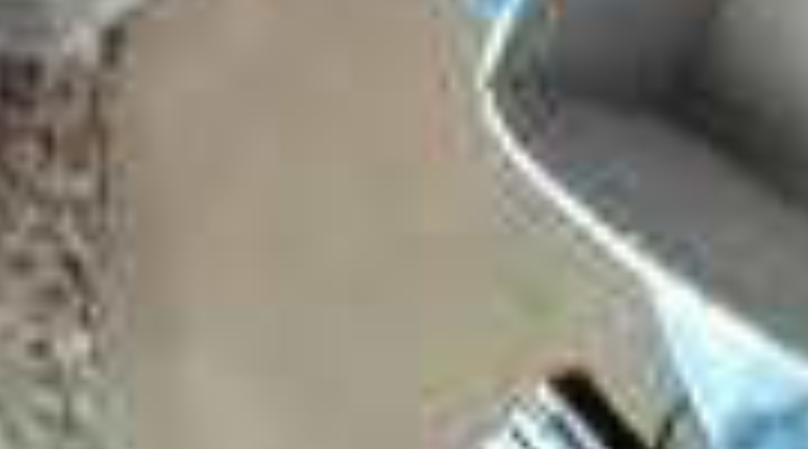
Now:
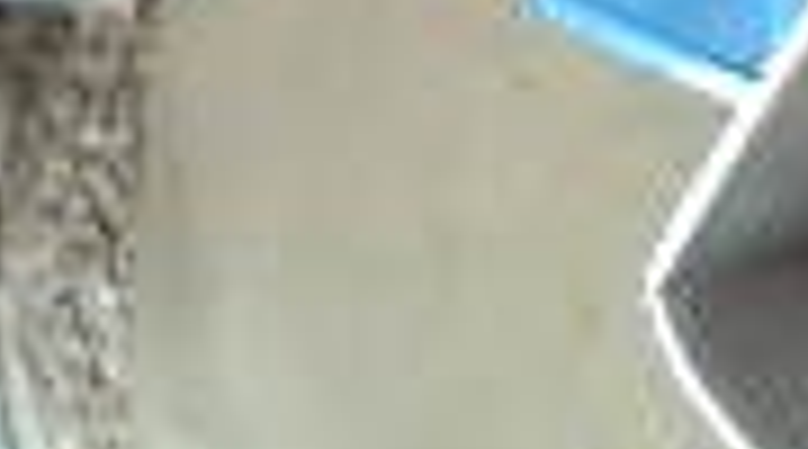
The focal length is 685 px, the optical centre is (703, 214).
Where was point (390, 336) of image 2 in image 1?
[354, 353]
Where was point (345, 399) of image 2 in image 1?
[314, 420]
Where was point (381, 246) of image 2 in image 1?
[342, 266]
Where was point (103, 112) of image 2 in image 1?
[69, 159]
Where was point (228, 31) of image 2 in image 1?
[190, 73]
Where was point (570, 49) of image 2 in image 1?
hidden
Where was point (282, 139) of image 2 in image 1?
[245, 172]
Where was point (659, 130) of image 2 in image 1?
hidden
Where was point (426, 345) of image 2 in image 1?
[388, 358]
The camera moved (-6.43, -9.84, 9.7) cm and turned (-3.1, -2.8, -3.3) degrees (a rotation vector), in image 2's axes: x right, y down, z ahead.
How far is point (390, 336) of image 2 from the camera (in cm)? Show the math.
In image 1: (354, 353)
Lens distortion: too large to triangulate
Depth by eye ≈ 183.8 cm
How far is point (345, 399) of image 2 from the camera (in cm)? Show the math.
In image 1: (314, 420)
Lens distortion: too large to triangulate
Depth by eye ≈ 200.3 cm
